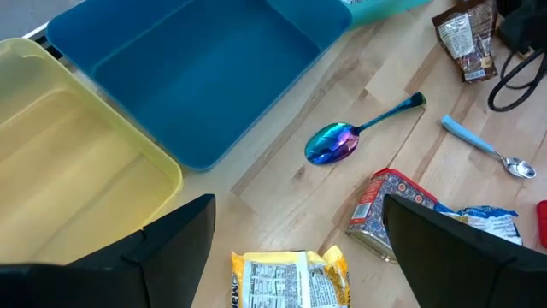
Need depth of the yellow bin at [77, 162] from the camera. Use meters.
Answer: Close to 0.267 meters.
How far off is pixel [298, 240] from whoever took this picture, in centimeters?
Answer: Pixel [298, 240] sits about 29.8 centimeters away.
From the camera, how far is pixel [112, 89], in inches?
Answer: About 11.6 inches from the camera.
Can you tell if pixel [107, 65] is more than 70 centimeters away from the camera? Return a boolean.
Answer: False
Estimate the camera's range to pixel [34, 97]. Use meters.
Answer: 0.271 meters from the camera.
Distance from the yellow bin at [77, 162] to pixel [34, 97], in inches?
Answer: Close to 3.1 inches.
